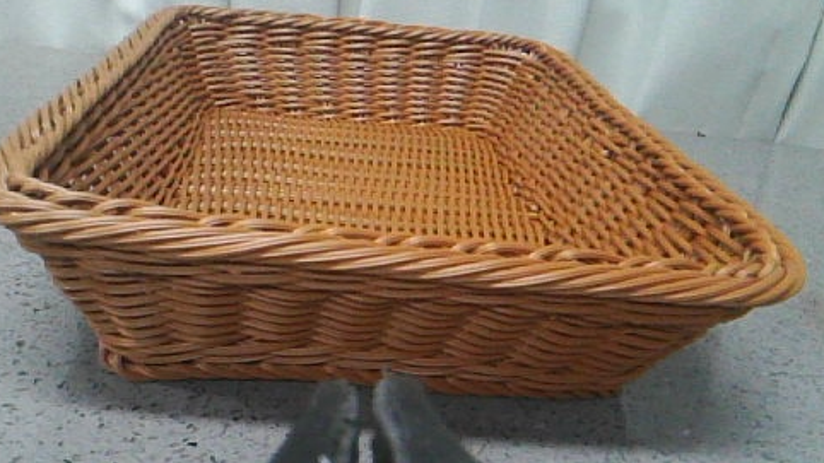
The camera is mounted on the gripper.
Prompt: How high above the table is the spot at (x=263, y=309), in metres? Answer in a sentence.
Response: It's 0.038 metres up.

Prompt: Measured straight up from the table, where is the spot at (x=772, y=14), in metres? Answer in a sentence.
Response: Its height is 0.094 metres.

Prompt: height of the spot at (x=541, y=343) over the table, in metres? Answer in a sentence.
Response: It's 0.033 metres up.

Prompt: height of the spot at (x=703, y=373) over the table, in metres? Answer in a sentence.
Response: Its height is 0.000 metres.

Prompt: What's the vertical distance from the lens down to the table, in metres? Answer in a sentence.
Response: It's 0.157 metres up.

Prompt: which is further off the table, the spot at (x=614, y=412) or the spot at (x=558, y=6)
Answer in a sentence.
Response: It's the spot at (x=558, y=6).

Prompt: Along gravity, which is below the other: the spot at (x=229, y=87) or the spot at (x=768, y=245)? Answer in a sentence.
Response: It's the spot at (x=229, y=87).

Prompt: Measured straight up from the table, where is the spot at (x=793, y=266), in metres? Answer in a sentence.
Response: It's 0.067 metres up.

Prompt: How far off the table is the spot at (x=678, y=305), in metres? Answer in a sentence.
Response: Its height is 0.057 metres.

